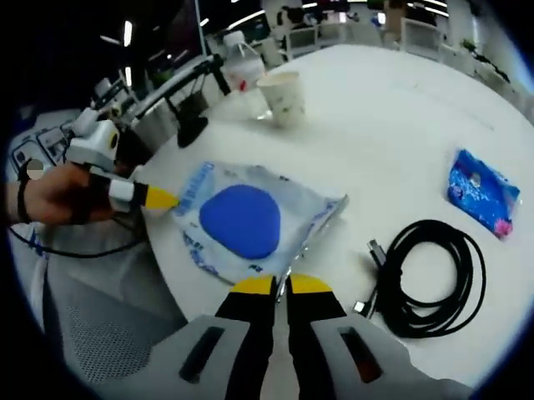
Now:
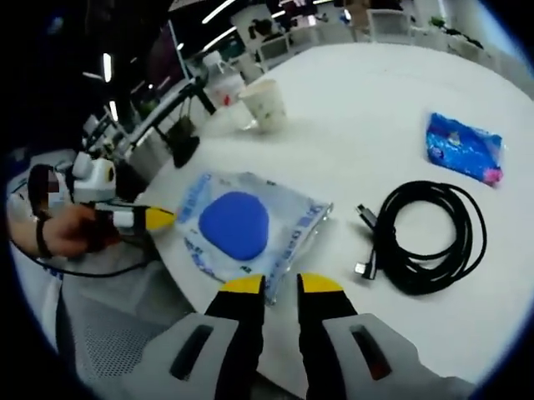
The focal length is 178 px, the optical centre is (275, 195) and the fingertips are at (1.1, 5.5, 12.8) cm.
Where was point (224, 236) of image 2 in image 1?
[228, 232]
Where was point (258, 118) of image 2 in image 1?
[274, 111]
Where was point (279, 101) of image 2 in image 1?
[300, 97]
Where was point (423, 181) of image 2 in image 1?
[438, 221]
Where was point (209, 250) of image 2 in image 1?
[211, 246]
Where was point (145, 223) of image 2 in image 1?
[145, 200]
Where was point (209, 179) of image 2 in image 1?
[211, 169]
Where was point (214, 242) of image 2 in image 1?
[217, 238]
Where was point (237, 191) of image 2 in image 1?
[244, 184]
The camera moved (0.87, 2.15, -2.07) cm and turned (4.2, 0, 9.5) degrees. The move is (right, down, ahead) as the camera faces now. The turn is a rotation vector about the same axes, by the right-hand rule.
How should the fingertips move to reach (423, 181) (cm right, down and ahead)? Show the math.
In image 1: (438, 221)
Lens distortion: too large to triangulate
Estimated depth ≈ 13.3 cm
Right of the camera ≈ 15.0 cm
Down from the camera ≈ -1.4 cm
Offset = (right, down, depth) − fingertips = (15.0, -1.4, 13.3) − (1.1, 5.5, 12.8) = (13.9, -6.9, 0.5) cm
If I closed now, would that point be between the fingertips? no
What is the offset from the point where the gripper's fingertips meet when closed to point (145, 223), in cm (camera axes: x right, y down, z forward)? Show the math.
In image 1: (145, 200)
Lens distortion: too large to triangulate
Estimated depth ≈ 19.9 cm
Right of the camera ≈ -18.4 cm
Down from the camera ≈ 4.0 cm
Offset = (right, down, depth) − fingertips = (-18.4, 4.0, 19.9) − (1.1, 5.5, 12.8) = (-19.5, -1.5, 7.1) cm
If I closed now, would that point be between the fingertips? no
